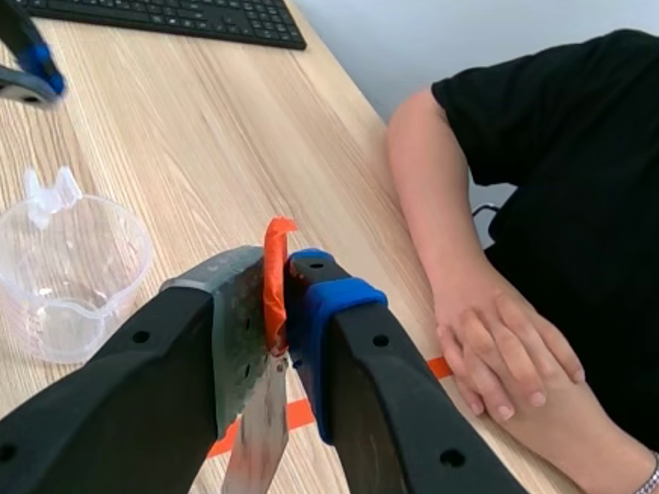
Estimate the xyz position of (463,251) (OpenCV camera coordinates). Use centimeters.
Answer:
(13.1, 0.5, 58.0)

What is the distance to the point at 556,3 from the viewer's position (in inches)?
31.31

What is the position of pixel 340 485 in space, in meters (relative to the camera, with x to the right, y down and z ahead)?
(0.008, 0.171, 0.419)

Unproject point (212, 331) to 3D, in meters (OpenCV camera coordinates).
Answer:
(-0.020, 0.015, 0.102)

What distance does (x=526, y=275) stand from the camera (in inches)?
26.08

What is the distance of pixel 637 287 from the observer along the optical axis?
572mm

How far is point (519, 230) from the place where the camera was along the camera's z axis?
66.9cm

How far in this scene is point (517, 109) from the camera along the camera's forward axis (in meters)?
0.631

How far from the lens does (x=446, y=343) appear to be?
525 mm

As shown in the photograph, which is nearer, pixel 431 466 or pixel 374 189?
pixel 431 466

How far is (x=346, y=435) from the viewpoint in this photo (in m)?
0.095

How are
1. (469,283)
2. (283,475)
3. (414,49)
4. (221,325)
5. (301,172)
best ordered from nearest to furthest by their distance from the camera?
(221,325), (283,475), (469,283), (301,172), (414,49)

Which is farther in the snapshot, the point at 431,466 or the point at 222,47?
the point at 222,47

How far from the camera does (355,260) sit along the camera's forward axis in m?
0.584

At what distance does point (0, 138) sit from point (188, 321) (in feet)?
1.649

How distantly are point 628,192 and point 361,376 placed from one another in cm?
56.8

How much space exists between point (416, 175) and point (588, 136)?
0.585 ft

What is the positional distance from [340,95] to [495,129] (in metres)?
0.226

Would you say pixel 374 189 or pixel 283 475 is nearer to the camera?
pixel 283 475

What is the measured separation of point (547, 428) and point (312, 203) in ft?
1.013

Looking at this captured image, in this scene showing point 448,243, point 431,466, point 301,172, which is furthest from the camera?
point 301,172

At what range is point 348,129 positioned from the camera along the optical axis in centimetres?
73.9

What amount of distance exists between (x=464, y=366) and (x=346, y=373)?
1.425 ft
